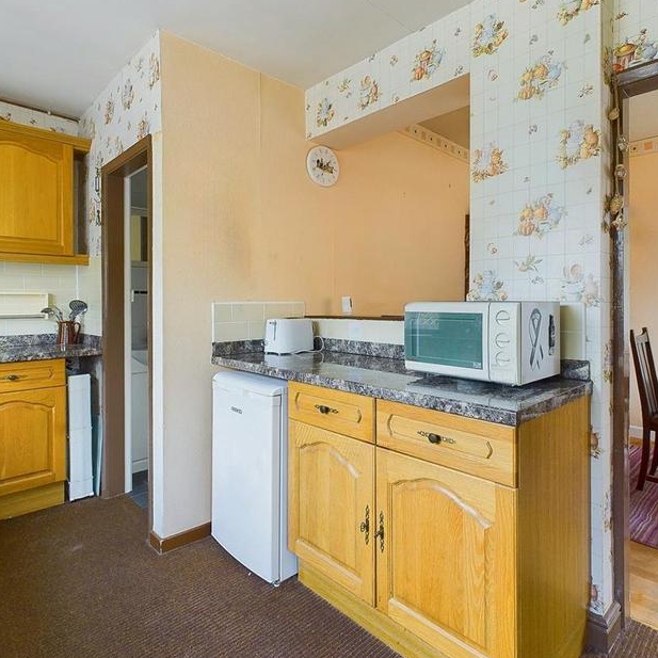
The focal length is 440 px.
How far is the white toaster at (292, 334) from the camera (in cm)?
224.6
